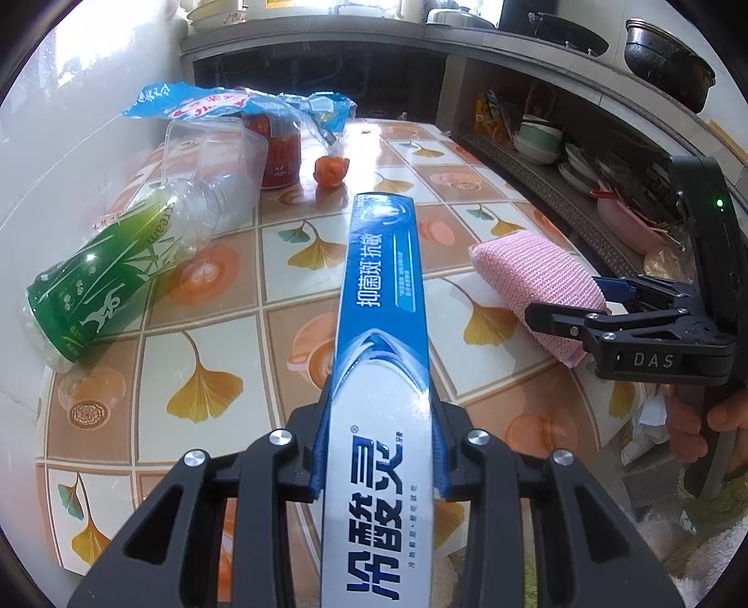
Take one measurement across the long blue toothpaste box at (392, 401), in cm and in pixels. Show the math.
Actual span ≈ 3.2 cm
Edges: (331, 399), (429, 403)
Apparent span = √((429 - 331)² + (403 - 399)²) = 98 px
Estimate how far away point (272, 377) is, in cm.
15.6
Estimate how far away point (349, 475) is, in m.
0.076
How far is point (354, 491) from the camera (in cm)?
7.4
